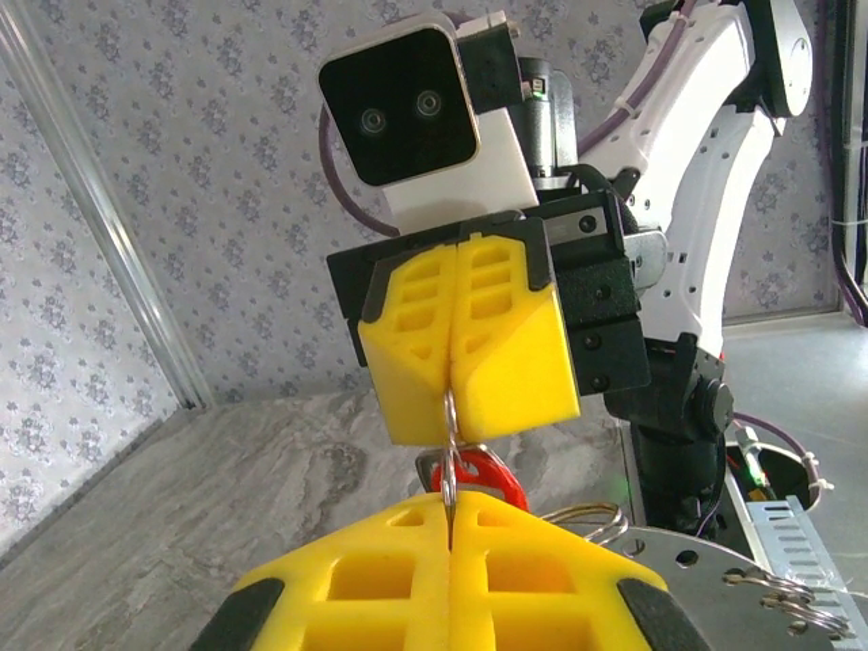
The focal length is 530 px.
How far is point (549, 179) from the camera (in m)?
0.24
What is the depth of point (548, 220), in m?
0.18
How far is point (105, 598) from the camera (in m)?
0.53
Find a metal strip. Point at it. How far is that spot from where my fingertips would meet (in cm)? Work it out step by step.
Where the fingertips would meet: at (448, 526), depth ≈ 9.3 cm
Metal strip: at (118, 250), depth ≈ 85.5 cm
Ahead = object depth − fingertip depth = 85.5 − 9.3 = 76.2 cm
Right of the fingertips ≈ -52.3 cm
Down from the fingertips ≈ -15.9 cm
Distance = √(ahead² + right² + down²) = √(76.2² + (-52.3)² + (-15.9)²) = 93.8 cm
